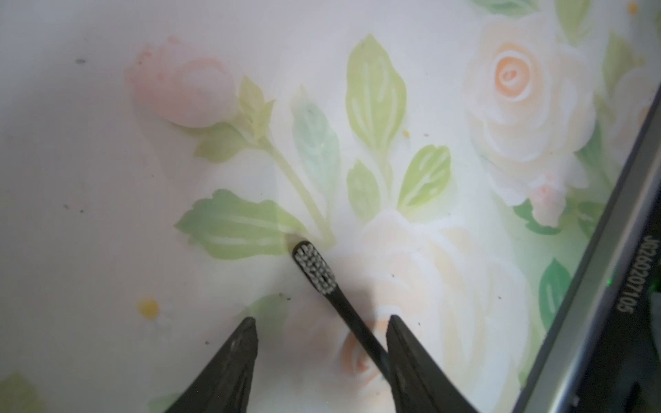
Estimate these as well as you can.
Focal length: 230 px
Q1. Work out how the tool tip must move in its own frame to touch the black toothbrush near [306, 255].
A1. 0.8 centimetres to the left, 2.1 centimetres up and 2.0 centimetres forward

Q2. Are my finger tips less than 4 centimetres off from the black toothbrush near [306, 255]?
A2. Yep

